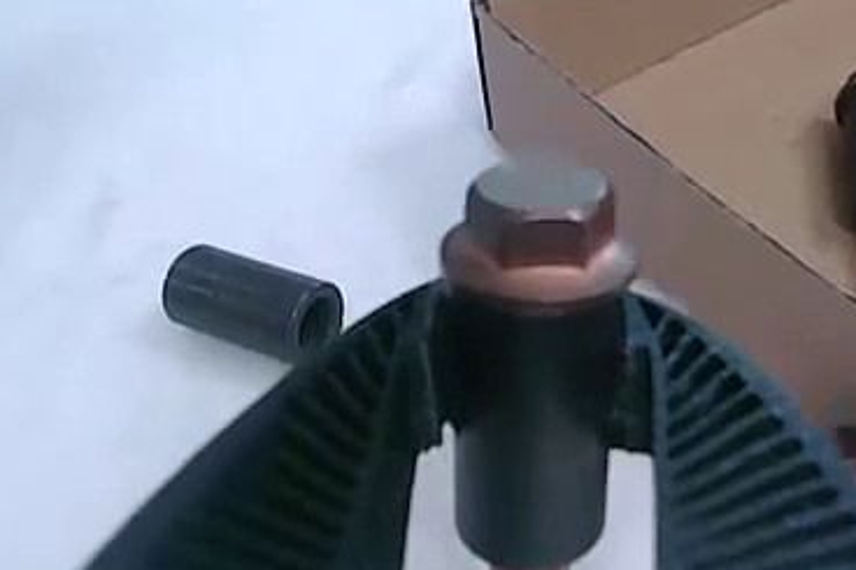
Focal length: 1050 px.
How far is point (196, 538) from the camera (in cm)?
8.8
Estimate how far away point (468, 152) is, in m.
0.278
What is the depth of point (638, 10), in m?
0.279
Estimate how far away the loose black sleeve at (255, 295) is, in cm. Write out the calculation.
Actual size ≈ 1.8 cm
Edges: (239, 345), (266, 263)
Size in the image = √((266 − 239)² + (345 − 263)²) = 86 px
Distance = focal length × actual size / size in the image = 1050 × 1.8 / 86 = 22.0 cm
